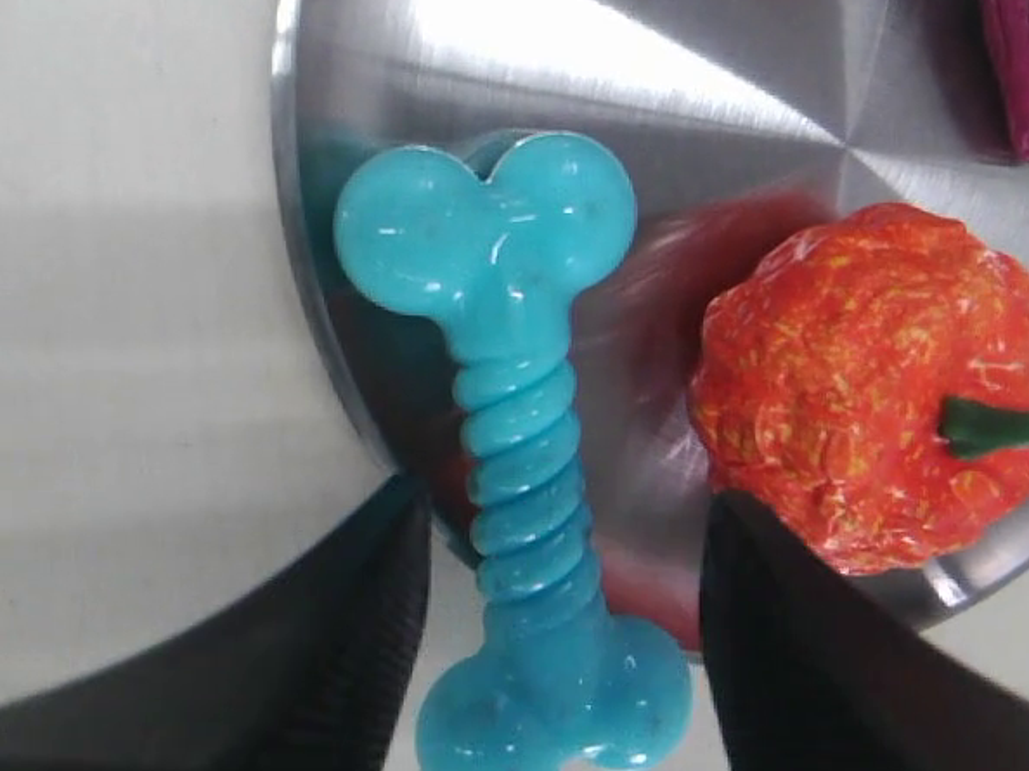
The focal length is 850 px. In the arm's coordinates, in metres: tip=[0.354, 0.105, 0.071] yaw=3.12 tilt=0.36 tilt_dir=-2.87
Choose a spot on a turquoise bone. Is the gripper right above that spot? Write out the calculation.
Turquoise bone: at (520, 453)
Where the gripper would land: (469, 443)
Error right in the picture ≈ 0.009 m
Error up in the picture ≈ -0.001 m
Picture right, in the arm's axes = (cos(yaw), sin(yaw)) = (cos(3.12), sin(3.12)) = (-1.000, 0.022)
Picture up, in the arm's axes = (-sin(yaw), cos(yaw)) = (-0.022, -1.000)
Move = error right × picture right + error up × picture up = 0.009 × (-1.000, 0.022) + (-0.001) × (-0.022, -1.000) = (-0.009, 0.001) m
Target = tip + move = (0.354, 0.105) + (-0.009, 0.001) = (0.345, 0.106) m
Length of the move = √((-0.009)² + 0.001²) = 0.009 m
Lined up (within 0.02 m)? 0.009 < 0.02, so yes
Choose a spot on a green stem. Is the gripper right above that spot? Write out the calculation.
Green stem: at (996, 428)
Where the gripper would land: (469, 443)
Error right in the picture ≈ 0.095 m
Error up in the picture ≈ 0.005 m
Picture right, in the arm's axes = (cos(yaw), sin(yaw)) = (cos(3.12), sin(3.12)) = (-1.000, 0.022)
Picture up, in the arm's axes = (-sin(yaw), cos(yaw)) = (-0.022, -1.000)
Move = error right × picture right + error up × picture up = 0.095 × (-1.000, 0.022) + 0.005 × (-0.022, -1.000) = (-0.095, -0.003) m
Target = tip + move = (0.354, 0.105) + (-0.095, -0.003) = (0.259, 0.102) m
Length of the move = √((-0.095)² + (-0.003)²) = 0.095 m
Lined up (within 0.02 m)? 0.095 ≥ 0.02, so no
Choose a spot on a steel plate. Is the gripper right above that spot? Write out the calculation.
Steel plate: at (520, 56)
Where the gripper would land: (469, 443)
Error right in the picture ≈ 0.019 m
Error up in the picture ≈ 0.073 m
Picture right, in the arm's axes = (cos(yaw), sin(yaw)) = (cos(3.12), sin(3.12)) = (-1.000, 0.022)
Picture up, in the arm's axes = (-sin(yaw), cos(yaw)) = (-0.022, -1.000)
Move = error right × picture right + error up × picture up = 0.019 × (-1.000, 0.022) + 0.073 × (-0.022, -1.000) = (-0.021, -0.073) m
Target = tip + move = (0.354, 0.105) + (-0.021, -0.073) = (0.333, 0.032) m
Length of the move = √((-0.021)² + (-0.073)²) = 0.076 m
Lined up (within 0.02 m)? 0.076 ≥ 0.02, so no
